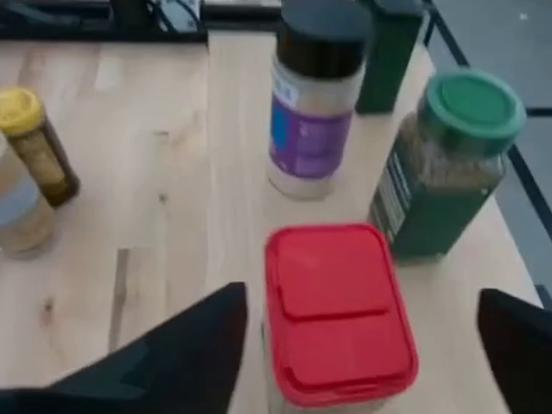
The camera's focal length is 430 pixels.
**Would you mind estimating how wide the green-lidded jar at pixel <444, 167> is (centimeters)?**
5.2 centimeters

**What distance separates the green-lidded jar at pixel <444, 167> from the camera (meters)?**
0.187 meters

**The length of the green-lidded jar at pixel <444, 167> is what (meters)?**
0.107 meters

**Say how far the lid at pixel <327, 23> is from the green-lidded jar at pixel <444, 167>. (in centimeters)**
8.4 centimeters

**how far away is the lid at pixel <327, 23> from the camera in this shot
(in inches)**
7.5 inches

